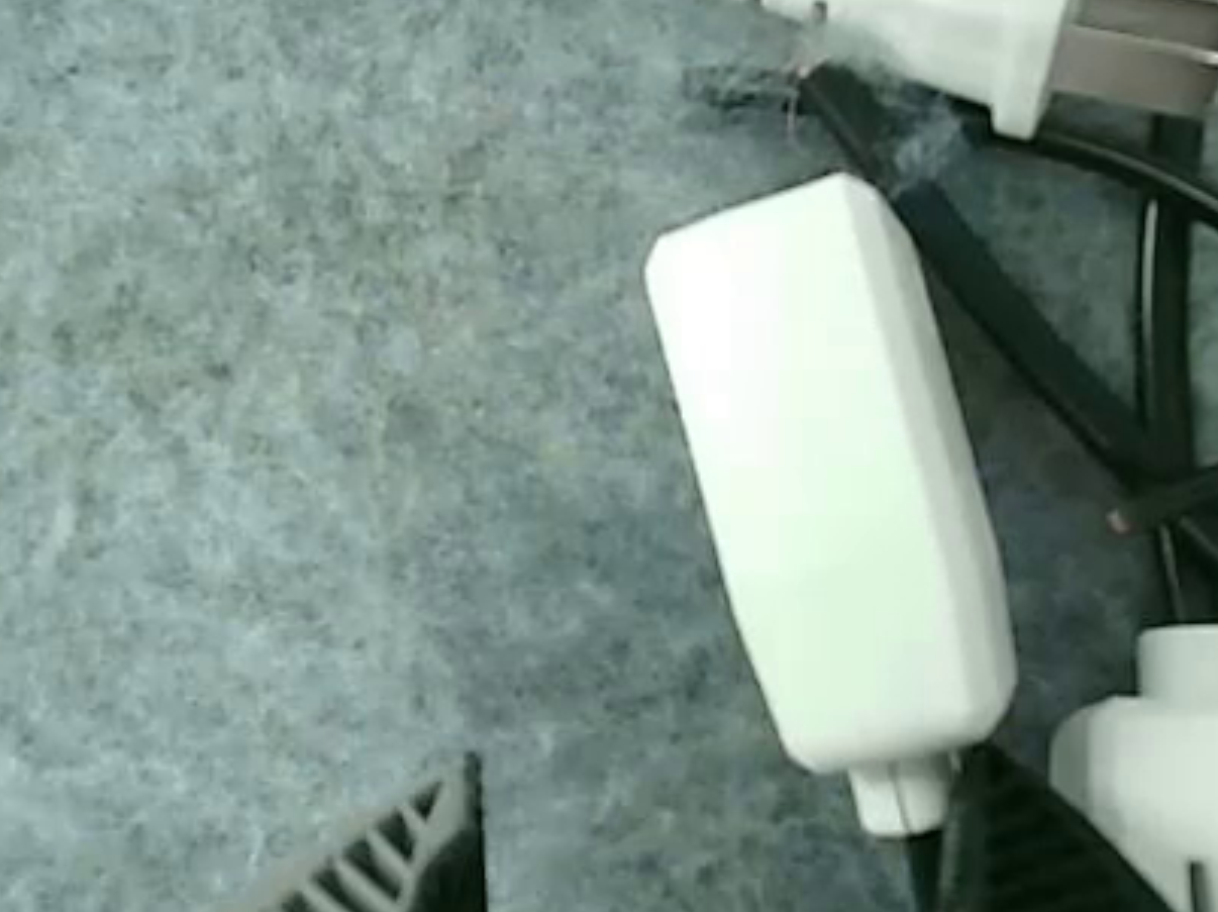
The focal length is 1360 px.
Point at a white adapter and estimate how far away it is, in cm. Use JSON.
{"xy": [831, 507], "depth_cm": 11.6}
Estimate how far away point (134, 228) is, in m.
0.150
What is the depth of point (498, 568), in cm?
14.6
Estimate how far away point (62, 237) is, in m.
0.151
